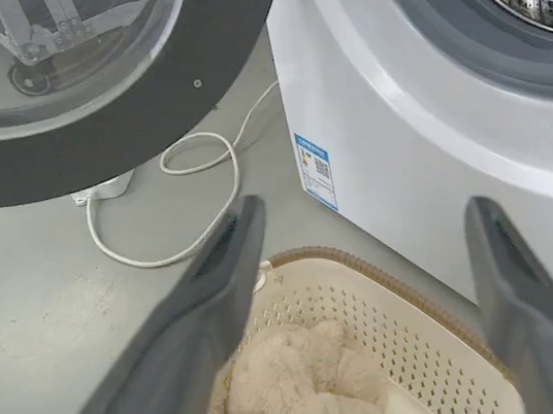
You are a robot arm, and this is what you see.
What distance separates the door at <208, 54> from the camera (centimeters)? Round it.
It's 47 centimeters away.
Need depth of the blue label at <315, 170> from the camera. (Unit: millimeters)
It's about 694 millimeters away.
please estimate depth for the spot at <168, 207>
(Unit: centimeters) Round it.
Depth: 85 centimeters.
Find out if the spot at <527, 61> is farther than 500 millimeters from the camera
No.
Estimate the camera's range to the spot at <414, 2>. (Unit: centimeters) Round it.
I'd say 42 centimeters.
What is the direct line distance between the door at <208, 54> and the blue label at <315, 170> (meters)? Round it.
Just about 0.27 meters.
